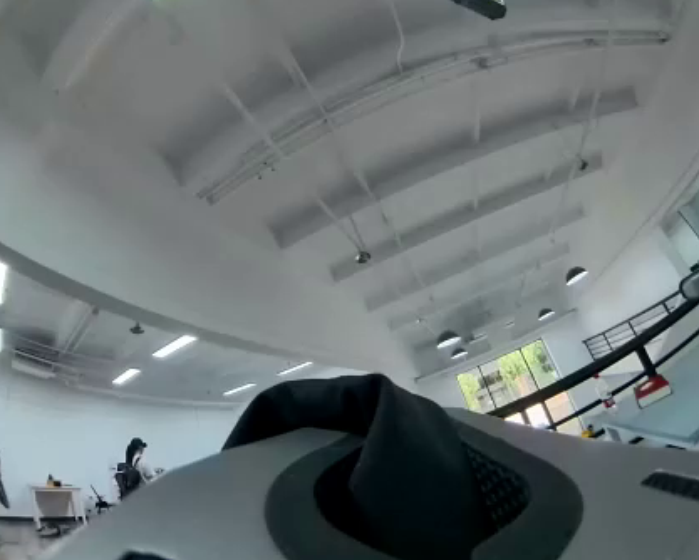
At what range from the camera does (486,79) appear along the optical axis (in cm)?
183.9

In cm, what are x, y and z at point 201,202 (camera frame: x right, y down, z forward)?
(-143.0, -73.6, 232.1)

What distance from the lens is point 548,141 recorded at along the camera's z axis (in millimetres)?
2500

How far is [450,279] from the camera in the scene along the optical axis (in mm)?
4996

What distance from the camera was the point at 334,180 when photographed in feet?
9.003

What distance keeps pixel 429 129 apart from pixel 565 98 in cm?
182.3

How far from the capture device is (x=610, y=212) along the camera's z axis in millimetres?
3203

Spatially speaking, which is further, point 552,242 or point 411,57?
point 552,242

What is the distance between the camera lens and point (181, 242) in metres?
2.014

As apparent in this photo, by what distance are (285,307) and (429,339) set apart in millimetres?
5041

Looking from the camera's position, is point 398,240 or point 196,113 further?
point 398,240

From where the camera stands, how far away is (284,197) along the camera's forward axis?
9.209 ft

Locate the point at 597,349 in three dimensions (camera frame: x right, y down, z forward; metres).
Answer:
(6.781, 1.976, 4.803)

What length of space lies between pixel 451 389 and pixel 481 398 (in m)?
0.891

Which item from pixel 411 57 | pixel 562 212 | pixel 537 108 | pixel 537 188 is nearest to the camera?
pixel 411 57

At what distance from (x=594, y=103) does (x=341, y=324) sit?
15.942 feet

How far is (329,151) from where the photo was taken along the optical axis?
2.409 m

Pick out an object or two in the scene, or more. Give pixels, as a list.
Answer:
- dark cloth (383,436)
